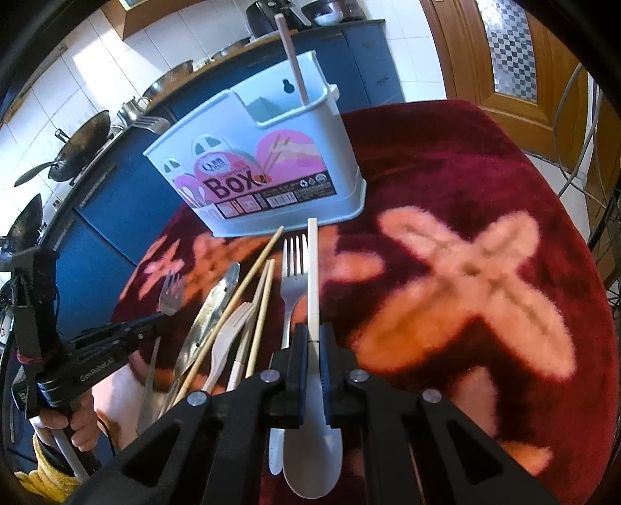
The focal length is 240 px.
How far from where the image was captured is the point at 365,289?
0.500ft

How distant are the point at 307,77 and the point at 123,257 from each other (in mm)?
698

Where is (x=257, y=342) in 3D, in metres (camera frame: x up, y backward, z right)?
(-0.049, -0.154, -0.036)

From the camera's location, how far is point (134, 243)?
0.559 m

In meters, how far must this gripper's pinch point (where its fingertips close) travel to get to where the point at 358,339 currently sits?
0.027

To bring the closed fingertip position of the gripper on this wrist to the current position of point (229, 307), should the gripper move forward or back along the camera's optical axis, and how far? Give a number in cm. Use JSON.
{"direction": "forward", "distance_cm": 5.3}

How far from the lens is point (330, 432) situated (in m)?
0.089

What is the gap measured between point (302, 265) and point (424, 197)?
121mm

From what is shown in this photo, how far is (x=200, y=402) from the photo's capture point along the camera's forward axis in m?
0.062

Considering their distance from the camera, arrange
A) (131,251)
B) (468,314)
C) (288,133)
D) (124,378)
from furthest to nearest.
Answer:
(131,251), (124,378), (288,133), (468,314)

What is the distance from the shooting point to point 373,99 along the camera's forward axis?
38.54 inches

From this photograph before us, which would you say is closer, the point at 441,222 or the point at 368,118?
the point at 441,222

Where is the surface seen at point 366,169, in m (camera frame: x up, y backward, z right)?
(0.109, -0.239, 0.060)

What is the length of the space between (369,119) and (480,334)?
0.349m

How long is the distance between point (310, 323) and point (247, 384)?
0.053 metres

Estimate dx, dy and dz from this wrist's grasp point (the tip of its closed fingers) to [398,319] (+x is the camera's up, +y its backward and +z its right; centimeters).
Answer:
(0.8, -0.1, 5.0)

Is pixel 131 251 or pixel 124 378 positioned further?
pixel 131 251

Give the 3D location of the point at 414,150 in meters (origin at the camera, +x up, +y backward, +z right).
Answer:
(0.138, -0.231, 0.119)

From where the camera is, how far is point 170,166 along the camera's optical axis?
0.624 ft

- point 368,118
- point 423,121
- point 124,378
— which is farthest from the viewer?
point 368,118

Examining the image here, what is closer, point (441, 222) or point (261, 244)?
point (441, 222)

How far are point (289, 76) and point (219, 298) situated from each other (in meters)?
0.202

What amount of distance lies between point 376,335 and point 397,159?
19.6cm

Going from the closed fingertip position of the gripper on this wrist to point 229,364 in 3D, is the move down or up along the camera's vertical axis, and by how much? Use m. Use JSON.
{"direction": "down", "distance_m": 0.030}

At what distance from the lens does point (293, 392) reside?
7.5 centimetres

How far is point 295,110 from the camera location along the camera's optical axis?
0.435 ft

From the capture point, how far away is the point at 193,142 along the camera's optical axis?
0.159 m
